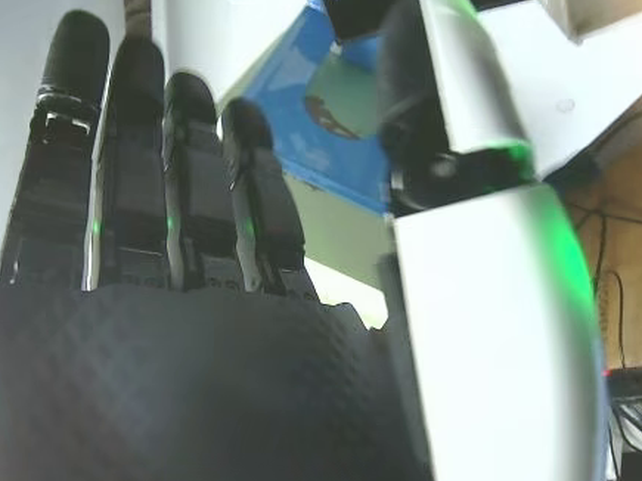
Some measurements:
### Depth to the surface at (627, 295), please. Answer in cm.
72.2 centimetres

### How far away does the surface at (313, 137) sit from the point where this was shot (cm)?
32.9 centimetres

### Could you estimate how far the surface at (601, 297) is from the camera (cm)?
76.2 centimetres

